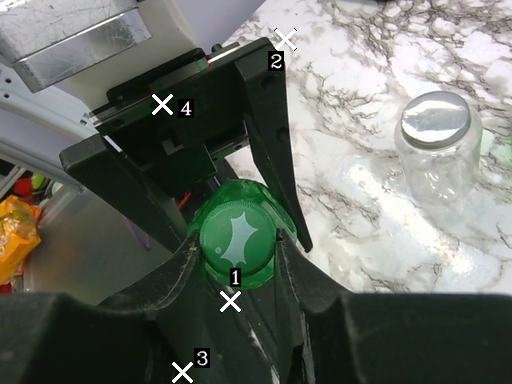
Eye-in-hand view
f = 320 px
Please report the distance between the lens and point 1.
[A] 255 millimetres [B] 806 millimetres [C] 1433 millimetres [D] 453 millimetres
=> D
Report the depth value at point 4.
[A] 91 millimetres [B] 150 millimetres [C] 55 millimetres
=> B
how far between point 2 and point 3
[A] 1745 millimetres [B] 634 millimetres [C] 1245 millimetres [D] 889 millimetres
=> B
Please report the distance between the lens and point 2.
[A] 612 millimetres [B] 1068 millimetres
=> A
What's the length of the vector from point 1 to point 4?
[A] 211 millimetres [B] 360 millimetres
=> B
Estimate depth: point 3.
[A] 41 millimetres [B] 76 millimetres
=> B
